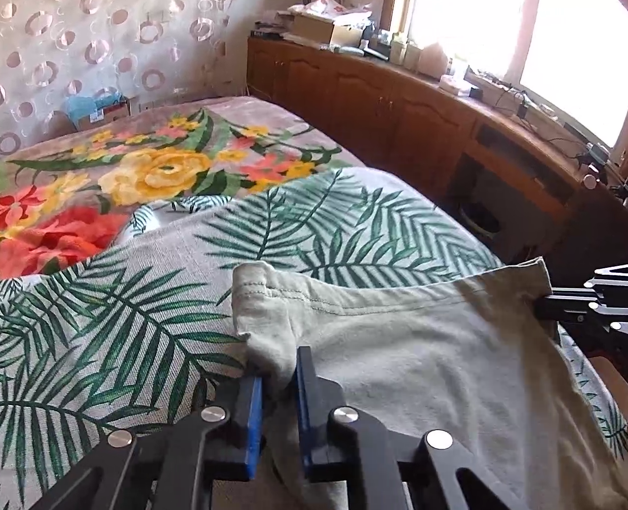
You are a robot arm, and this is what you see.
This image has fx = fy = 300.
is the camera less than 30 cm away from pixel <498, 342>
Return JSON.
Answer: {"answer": true}
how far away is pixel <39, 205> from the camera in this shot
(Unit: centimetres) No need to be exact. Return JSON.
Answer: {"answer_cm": 55}
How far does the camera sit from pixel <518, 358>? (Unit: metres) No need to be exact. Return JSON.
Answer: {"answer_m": 0.16}
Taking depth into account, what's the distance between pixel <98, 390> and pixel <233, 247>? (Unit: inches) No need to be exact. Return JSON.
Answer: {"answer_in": 5}
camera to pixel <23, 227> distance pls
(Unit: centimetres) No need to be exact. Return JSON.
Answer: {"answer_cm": 49}
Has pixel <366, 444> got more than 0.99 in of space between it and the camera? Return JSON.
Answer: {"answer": true}
